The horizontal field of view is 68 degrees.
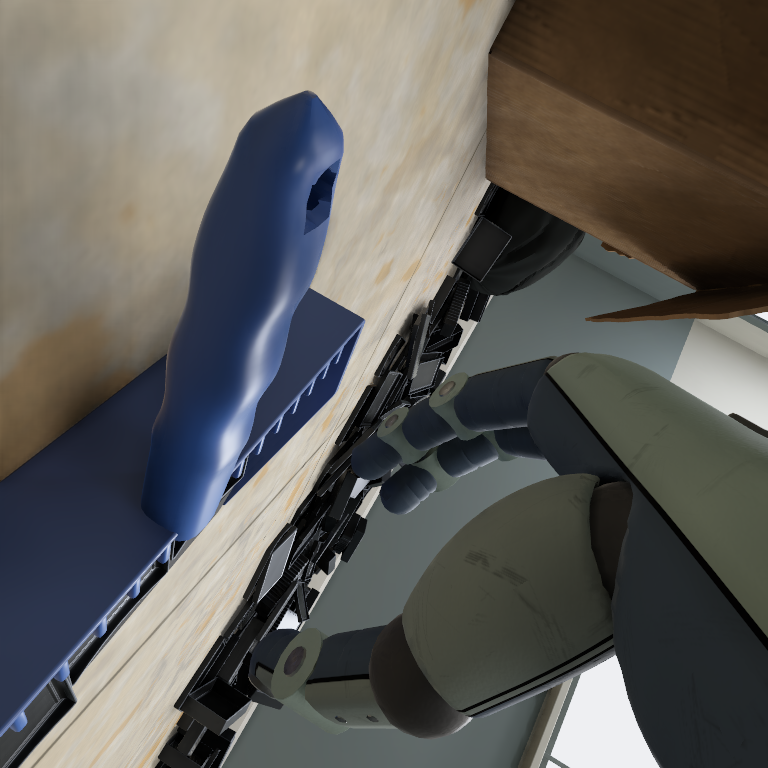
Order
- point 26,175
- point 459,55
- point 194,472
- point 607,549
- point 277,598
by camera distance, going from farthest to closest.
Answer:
1. point 277,598
2. point 459,55
3. point 194,472
4. point 26,175
5. point 607,549

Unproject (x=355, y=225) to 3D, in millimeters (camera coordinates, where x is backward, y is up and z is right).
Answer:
(-345, 96, -17)

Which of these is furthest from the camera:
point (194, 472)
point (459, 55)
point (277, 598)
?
point (277, 598)

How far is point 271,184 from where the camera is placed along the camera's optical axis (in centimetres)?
8.6

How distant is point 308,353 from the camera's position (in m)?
0.232

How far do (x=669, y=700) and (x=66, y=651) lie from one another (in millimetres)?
134

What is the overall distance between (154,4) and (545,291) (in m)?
2.763

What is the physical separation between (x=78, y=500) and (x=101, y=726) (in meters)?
0.376

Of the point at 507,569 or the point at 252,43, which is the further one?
the point at 252,43

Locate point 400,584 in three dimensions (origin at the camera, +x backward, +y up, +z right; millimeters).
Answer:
(-2186, -766, 63)

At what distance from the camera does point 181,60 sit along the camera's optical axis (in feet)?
0.448

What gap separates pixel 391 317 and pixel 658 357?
7.716ft

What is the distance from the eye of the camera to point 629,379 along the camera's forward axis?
3.83 inches

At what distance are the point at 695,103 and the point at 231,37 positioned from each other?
0.378 m

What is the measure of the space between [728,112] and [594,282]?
8.295ft

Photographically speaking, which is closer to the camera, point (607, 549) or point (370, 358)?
point (607, 549)

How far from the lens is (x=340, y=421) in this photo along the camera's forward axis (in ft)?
2.562

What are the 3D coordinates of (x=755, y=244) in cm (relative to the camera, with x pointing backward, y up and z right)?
(-50.4, 12.3, 32.8)

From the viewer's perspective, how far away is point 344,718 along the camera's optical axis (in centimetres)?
10.0

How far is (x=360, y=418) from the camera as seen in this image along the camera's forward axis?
0.878m

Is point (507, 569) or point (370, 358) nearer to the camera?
point (507, 569)

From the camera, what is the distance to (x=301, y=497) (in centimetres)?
83.4

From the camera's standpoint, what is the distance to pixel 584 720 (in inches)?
82.05
